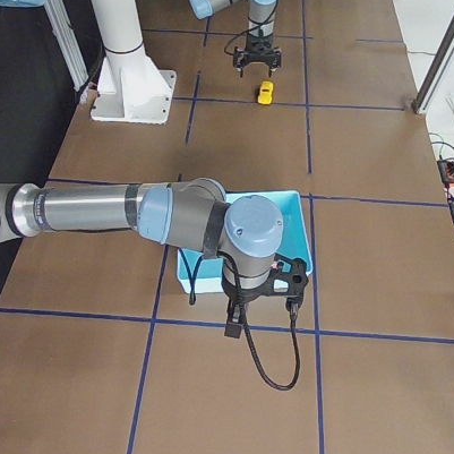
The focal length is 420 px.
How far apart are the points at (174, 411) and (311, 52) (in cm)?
135.1
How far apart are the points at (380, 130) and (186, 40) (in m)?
0.850
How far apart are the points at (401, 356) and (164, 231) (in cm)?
71.8
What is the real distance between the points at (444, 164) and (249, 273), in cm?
107.0
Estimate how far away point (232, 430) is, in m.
0.889
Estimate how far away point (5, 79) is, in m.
1.156
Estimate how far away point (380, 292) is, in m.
1.069
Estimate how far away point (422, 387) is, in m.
0.934
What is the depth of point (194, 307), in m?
1.040
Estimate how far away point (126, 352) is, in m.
0.979
